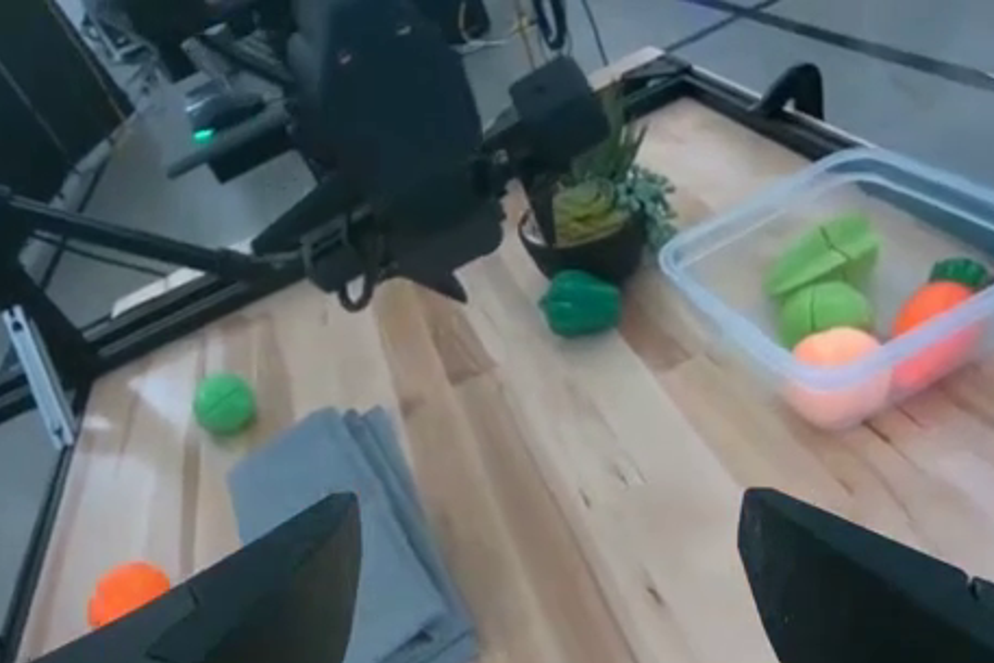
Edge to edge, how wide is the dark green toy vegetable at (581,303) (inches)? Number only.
2.3
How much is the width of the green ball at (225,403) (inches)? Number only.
1.9
